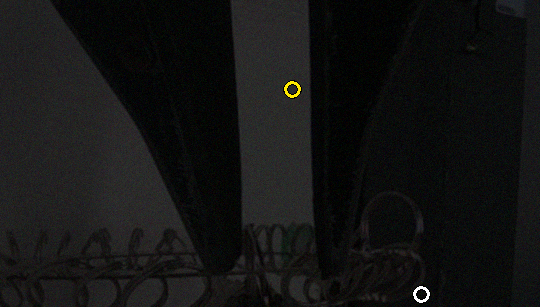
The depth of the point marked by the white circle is 16.6 inches.
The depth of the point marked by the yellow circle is 15.7 inches.
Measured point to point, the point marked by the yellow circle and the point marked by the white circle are 6.2 inches apart.
